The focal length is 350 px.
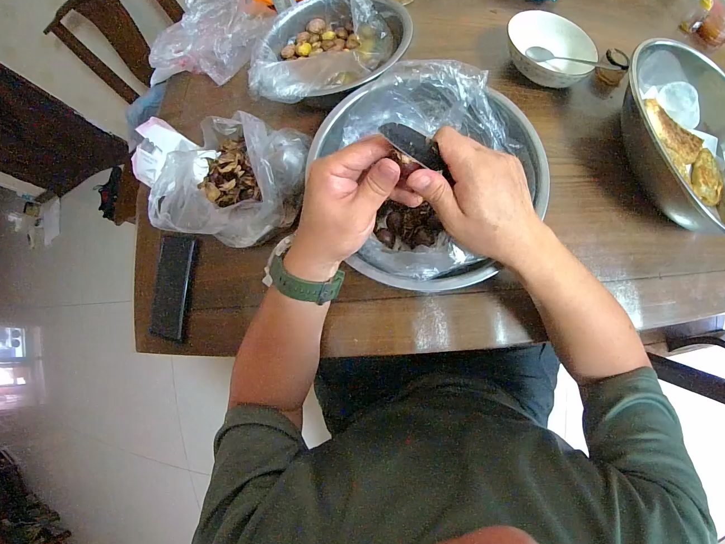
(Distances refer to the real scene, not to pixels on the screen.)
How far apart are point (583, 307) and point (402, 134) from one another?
0.744ft

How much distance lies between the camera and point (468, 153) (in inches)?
9.49

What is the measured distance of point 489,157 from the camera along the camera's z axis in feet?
0.80

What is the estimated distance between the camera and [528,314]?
0.40 m

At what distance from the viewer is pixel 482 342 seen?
15.81 inches

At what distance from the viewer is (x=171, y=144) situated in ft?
1.46

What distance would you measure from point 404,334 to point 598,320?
0.734 ft

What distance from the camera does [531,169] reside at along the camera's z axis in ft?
1.09

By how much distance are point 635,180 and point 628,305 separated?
0.18m

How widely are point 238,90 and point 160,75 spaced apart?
0.23 meters

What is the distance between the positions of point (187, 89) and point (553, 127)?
66.5 centimetres

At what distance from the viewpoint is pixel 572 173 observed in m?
0.39

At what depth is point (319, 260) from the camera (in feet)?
0.95

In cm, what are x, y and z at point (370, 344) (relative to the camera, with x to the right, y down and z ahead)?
(0.9, 8.9, 41.7)

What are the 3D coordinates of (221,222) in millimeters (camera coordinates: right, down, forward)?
(-158, -55, 359)

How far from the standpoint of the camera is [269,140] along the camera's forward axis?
38.0 cm

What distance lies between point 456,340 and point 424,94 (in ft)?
1.01

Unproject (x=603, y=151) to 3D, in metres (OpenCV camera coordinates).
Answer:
(0.337, -0.177, 0.379)
